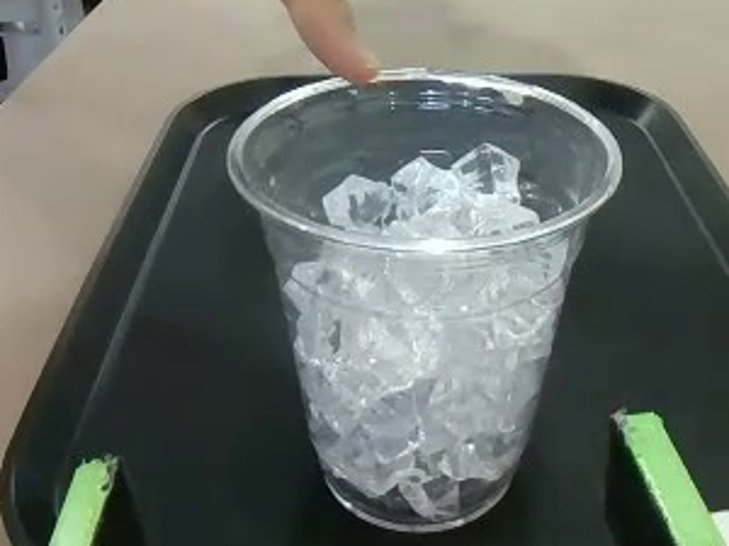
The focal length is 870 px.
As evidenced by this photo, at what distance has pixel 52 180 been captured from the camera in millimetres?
418

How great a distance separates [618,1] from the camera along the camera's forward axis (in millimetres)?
653

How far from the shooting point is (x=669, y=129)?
17.03 inches

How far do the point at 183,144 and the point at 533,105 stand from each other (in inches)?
9.82

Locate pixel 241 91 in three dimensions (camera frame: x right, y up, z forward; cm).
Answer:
(-6.9, 10.1, 47.7)

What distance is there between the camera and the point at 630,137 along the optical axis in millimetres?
448

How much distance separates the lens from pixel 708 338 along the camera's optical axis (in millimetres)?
315

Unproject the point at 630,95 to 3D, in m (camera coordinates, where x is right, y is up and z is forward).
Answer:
(0.149, 0.098, 0.466)

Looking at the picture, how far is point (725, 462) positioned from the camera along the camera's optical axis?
263 mm

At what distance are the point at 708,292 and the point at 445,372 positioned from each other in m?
0.181

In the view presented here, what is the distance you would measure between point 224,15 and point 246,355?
0.389m

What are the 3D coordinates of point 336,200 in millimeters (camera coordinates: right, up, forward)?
(-8, 20, 238)

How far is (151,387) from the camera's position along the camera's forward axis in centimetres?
29.6

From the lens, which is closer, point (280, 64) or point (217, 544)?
point (217, 544)

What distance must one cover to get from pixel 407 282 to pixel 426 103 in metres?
0.076

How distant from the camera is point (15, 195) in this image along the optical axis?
40.7 cm

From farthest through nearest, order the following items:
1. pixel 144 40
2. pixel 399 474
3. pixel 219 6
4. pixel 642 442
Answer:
pixel 219 6
pixel 144 40
pixel 399 474
pixel 642 442

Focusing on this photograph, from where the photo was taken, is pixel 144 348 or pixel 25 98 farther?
pixel 25 98

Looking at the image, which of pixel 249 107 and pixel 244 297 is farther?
pixel 249 107

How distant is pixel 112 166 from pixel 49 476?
0.213 m

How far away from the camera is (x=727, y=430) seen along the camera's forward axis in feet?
0.901

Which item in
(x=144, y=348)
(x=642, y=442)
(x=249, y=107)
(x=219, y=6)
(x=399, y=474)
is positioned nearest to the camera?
(x=642, y=442)

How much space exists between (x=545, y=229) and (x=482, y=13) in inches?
19.06
